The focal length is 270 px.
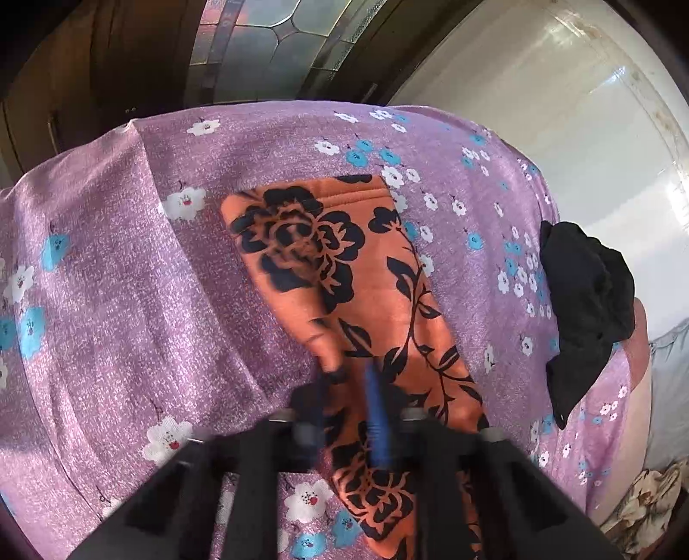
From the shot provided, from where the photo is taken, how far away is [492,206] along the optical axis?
0.906 ft

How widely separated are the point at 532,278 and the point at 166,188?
37.6 cm

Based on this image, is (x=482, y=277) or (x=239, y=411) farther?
(x=482, y=277)

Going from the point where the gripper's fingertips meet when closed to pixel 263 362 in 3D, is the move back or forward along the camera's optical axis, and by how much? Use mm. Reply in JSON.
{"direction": "back", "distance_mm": 23}

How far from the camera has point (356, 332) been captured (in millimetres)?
133

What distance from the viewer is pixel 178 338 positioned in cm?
9.1

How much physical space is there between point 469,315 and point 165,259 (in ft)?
0.673

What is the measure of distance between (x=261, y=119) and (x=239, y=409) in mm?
185

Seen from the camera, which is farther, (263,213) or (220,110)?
(220,110)

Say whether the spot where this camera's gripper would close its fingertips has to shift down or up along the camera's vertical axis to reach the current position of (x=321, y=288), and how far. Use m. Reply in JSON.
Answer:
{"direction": "up", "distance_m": 0.038}

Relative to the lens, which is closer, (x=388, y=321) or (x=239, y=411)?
(x=239, y=411)

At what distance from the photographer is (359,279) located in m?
0.143

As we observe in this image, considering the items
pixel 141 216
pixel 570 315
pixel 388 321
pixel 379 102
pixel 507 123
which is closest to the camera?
pixel 141 216

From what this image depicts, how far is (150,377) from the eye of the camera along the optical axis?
80 mm

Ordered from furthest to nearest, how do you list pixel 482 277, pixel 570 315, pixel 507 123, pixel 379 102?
1. pixel 379 102
2. pixel 507 123
3. pixel 570 315
4. pixel 482 277

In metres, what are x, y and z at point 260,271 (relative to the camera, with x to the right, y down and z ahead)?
(-0.037, -0.011, 0.113)

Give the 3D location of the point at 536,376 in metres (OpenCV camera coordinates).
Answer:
(0.209, 0.087, 0.220)

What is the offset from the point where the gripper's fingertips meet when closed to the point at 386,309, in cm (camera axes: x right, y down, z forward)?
(2.4, -2.7, 1.5)

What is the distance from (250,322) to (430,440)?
0.086 meters

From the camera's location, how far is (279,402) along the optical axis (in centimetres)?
10.5

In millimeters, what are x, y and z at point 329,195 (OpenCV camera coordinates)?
(-8, -60, 150)

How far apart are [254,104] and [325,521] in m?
0.280

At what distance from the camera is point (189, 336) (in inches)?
3.69

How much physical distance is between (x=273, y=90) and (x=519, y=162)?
1.836 ft

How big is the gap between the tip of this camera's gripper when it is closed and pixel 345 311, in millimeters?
27

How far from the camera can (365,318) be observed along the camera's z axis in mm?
138

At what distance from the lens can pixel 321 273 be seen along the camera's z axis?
5.18 inches
